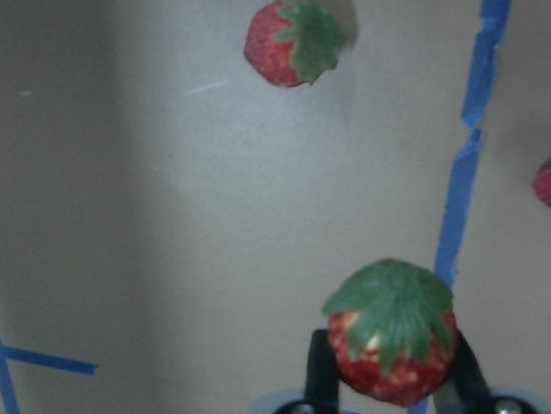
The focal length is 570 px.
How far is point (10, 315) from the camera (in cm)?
30.6
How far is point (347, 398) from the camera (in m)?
0.293
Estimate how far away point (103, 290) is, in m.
0.287
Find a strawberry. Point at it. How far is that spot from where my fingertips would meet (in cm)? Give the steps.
Where the fingertips would meet: pixel (387, 366), depth ~ 16.0 cm
Strawberry: pixel (393, 324), depth ~ 12.1 cm
Forward = object depth - fingertip depth = 12.1 - 16.0 = -3.9 cm
Right of the fingertips ~ -0.2 cm
Down from the fingertips ~ -2.3 cm
Distance = sqrt(forward**2 + right**2 + down**2) = sqrt((-3.9)**2 + (-0.2)**2 + (-2.3)**2) = 4.5 cm
